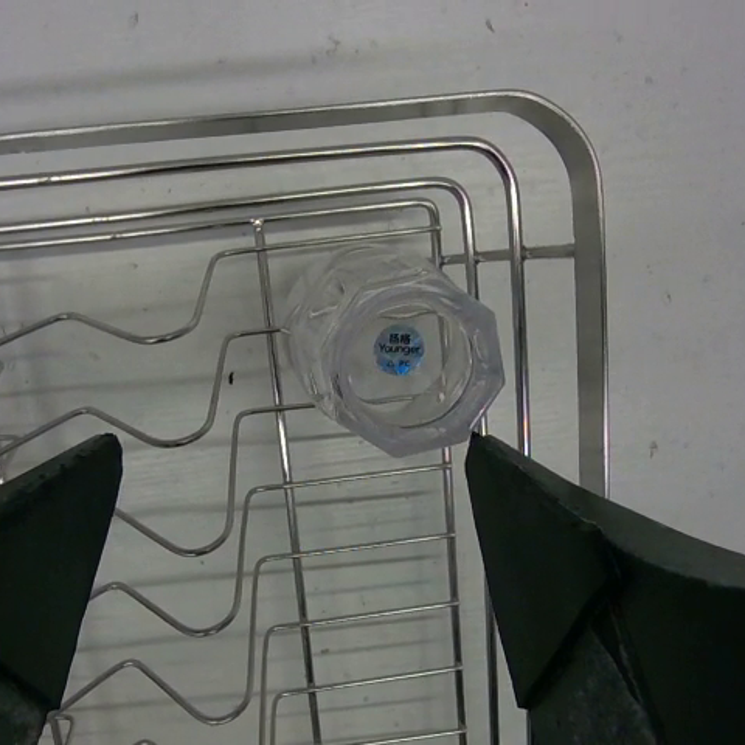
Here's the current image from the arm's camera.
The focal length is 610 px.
if the hand moves 220 mm straight ahead, does it still fall short of the rack near (258, 228)
Answer: no
pointing line of jaws within 40 mm of the rack near (258, 228)
Answer: yes
